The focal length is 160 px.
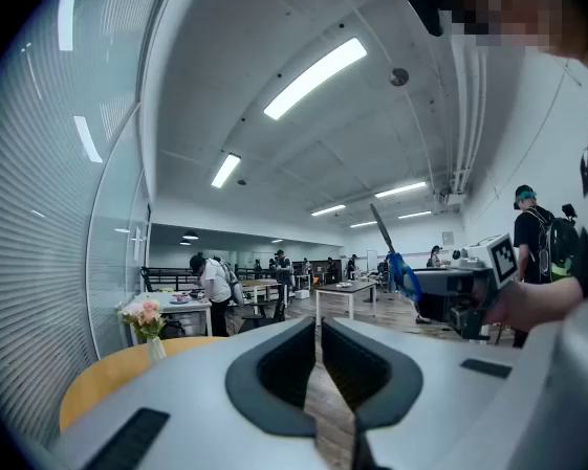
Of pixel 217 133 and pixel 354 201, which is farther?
pixel 354 201

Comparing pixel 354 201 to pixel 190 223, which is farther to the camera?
pixel 354 201

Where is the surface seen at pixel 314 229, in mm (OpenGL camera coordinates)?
(873, 223, -6577)

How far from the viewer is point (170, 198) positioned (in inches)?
137.30

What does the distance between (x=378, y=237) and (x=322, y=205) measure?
8.313ft

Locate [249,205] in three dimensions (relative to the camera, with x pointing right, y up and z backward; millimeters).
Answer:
(-1404, 934, -4986)

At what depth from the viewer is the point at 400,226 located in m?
5.598

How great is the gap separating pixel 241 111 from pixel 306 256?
15.944 feet

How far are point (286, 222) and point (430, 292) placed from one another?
5.711 meters

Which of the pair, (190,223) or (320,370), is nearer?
(320,370)

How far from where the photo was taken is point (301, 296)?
5202 millimetres

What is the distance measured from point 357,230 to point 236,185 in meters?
4.582

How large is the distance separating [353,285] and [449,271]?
10.111 feet

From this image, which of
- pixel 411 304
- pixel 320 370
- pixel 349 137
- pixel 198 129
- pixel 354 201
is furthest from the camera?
pixel 354 201

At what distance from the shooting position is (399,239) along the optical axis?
5.568m

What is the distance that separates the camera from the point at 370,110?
2187mm

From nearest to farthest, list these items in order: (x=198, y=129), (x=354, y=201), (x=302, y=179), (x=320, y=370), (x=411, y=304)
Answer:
(x=320, y=370), (x=198, y=129), (x=411, y=304), (x=302, y=179), (x=354, y=201)

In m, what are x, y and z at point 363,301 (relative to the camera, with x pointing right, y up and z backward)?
(2.036, -2.010, -4.204)

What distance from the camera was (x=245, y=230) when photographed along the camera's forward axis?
4.796m

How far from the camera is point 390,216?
19.101ft

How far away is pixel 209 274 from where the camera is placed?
1.971 meters

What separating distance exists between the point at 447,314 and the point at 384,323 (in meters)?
3.223

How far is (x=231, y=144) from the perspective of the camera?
10.331 ft
